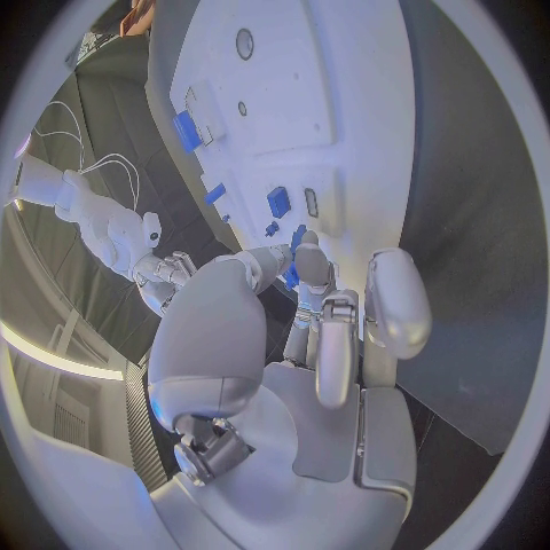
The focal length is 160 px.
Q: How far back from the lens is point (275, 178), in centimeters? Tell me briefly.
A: In camera coordinates, point (275, 178) has a depth of 15.4 centimetres.
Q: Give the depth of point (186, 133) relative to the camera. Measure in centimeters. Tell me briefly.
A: The z-distance from the camera to point (186, 133) is 20.1 centimetres.
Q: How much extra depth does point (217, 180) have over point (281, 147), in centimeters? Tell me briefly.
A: The extra depth of point (217, 180) over point (281, 147) is 14.7 centimetres.
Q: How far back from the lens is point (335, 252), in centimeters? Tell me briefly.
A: From the viewpoint of this photo, point (335, 252) is 16.5 centimetres away.
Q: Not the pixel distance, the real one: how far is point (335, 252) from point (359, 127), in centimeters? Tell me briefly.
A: The actual distance between point (335, 252) and point (359, 127) is close to 10.8 centimetres.
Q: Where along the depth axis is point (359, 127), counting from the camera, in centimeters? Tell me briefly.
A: Measured from the camera, point (359, 127) is 7.3 centimetres away.
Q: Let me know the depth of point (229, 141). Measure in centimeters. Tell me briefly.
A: Looking through the camera, point (229, 141) is about 17.5 centimetres away.
